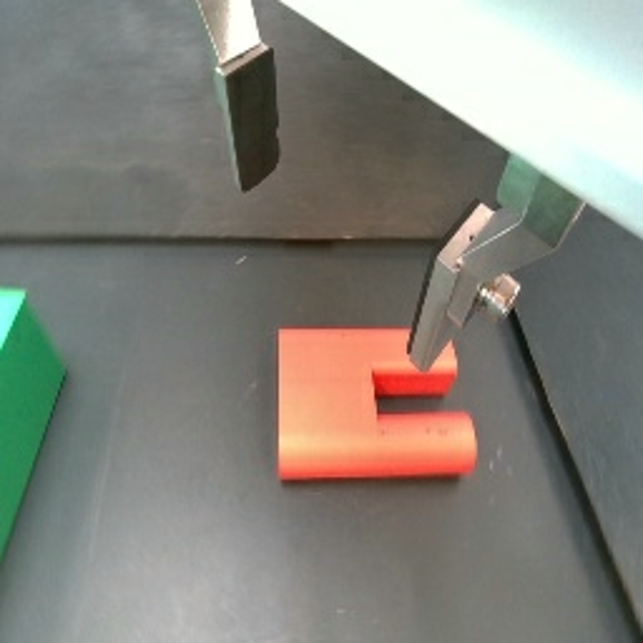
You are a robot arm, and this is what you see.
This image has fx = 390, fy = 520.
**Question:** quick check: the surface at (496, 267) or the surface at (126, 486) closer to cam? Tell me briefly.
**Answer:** The surface at (496, 267) is the nearer one.

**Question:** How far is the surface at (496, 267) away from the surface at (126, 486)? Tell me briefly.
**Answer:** The distance is about 188 millimeters.

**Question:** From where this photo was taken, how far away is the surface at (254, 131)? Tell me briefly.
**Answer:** Depth: 149 millimeters.

